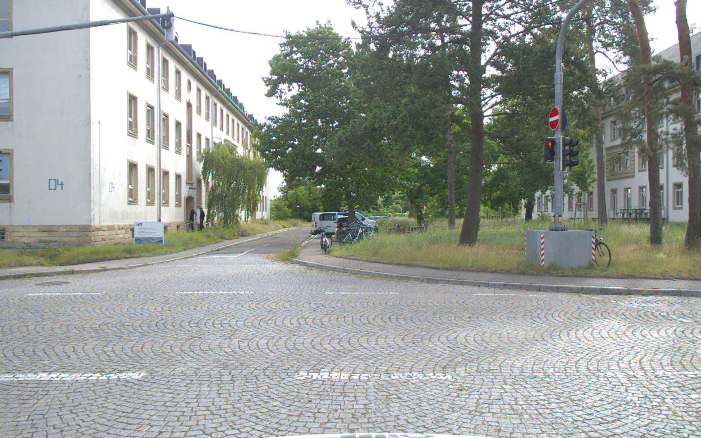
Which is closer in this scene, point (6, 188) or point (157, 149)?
point (6, 188)

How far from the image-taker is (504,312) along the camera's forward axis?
913 cm

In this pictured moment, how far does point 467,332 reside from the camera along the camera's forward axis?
25.3 ft

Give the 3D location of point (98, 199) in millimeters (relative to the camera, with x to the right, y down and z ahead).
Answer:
(-11858, -713, 27056)

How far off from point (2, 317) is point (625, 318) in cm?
934

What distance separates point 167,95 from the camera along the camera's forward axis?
38.1 m

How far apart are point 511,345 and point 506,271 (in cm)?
886

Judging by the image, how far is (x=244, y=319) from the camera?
8.61m

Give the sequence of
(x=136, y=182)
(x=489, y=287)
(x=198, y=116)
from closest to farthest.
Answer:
1. (x=489, y=287)
2. (x=136, y=182)
3. (x=198, y=116)

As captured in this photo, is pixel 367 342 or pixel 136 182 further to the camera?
pixel 136 182

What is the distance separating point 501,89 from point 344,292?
41.2 feet

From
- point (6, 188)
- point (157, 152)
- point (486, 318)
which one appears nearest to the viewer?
point (486, 318)

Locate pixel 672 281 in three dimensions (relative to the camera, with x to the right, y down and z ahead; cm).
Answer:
(728, 144, 1357)

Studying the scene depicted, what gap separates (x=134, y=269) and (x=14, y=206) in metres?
11.9

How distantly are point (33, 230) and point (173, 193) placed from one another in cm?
1339

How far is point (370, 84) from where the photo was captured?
2119cm

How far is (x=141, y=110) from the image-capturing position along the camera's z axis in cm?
3311

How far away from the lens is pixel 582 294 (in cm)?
1234

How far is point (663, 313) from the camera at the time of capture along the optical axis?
9.05 meters

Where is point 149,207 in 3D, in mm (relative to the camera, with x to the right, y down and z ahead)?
(-12043, -459, 34339)

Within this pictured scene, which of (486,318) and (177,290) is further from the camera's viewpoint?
(177,290)

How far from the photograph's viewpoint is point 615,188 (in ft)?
203

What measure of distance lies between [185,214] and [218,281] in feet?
96.6
